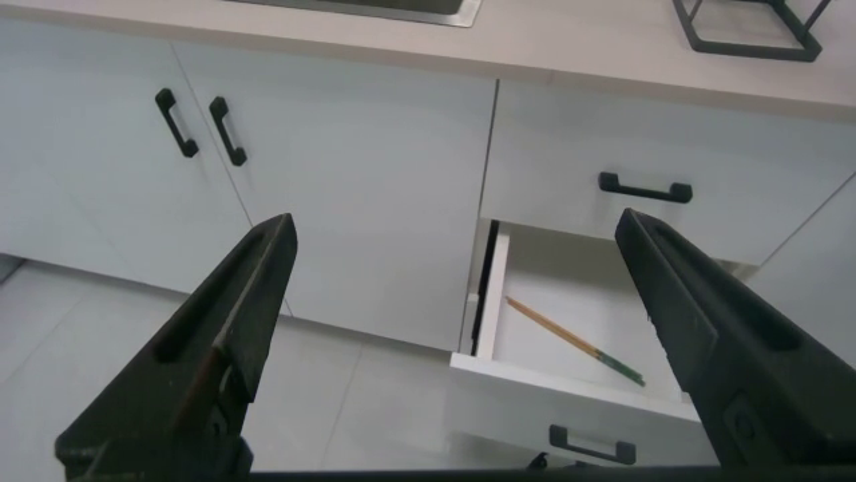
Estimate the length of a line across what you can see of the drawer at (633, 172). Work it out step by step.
Physical size ≈ 36.7 cm
Endpoints: (491, 153), (827, 198)
Size in the image = √((827 - 491)² + (198 - 153)²) = 339 px
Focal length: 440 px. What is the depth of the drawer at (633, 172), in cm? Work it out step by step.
Distance = focal length × physical size / size in the image = 440 × 36.7 / 339 = 47.6 cm
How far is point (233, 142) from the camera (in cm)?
61.0
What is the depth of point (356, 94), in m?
0.50
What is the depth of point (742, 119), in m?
0.42
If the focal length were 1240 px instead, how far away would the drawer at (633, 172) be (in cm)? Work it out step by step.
Distance = focal length × physical size / size in the image = 1240 × 36.7 / 339 = 134.2 cm
